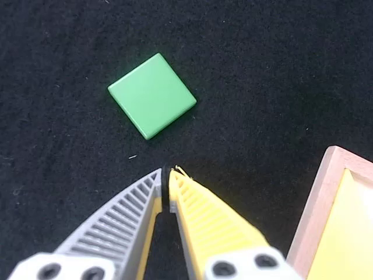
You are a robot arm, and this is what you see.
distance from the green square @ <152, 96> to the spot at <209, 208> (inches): 2.7
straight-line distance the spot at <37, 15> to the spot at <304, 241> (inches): 7.7
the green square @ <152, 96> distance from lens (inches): 5.7
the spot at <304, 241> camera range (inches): 5.8
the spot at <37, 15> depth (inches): 5.9
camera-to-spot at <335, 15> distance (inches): 6.7
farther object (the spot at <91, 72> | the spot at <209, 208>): spot at <91, 72>
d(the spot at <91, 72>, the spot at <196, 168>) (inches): 3.2
